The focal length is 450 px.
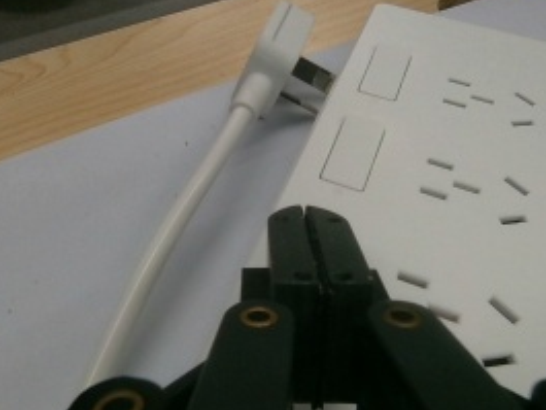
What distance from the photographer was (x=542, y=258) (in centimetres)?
12.4

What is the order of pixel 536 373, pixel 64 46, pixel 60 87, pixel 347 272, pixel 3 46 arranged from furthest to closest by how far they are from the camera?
pixel 3 46 > pixel 64 46 > pixel 60 87 > pixel 536 373 > pixel 347 272

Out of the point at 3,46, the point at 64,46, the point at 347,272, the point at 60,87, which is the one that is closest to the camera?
the point at 347,272

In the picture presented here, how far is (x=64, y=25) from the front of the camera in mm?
1339

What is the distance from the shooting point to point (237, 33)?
261 mm

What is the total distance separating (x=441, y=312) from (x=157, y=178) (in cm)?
10.8

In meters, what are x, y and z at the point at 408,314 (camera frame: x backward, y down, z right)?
(-0.072, 0.018, 0.022)

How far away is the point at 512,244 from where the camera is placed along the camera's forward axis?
126mm

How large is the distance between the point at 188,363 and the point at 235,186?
67 mm

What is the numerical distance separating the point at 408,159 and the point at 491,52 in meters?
0.073

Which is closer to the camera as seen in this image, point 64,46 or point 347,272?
point 347,272

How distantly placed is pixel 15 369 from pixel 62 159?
3.20 inches

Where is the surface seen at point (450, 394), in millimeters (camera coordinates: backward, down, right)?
(-55, 24, 22)

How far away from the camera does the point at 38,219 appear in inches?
6.02

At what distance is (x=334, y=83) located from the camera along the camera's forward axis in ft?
0.541

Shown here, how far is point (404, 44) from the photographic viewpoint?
0.180 meters

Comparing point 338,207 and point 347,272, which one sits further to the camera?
point 338,207

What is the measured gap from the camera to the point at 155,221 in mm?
155

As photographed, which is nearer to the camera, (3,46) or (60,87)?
(60,87)

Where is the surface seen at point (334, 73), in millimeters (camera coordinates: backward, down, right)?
(-203, -59, 27)

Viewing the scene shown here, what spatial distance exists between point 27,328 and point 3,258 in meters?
0.029

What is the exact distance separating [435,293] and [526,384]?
1.09 inches

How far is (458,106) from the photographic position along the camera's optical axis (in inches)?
6.35
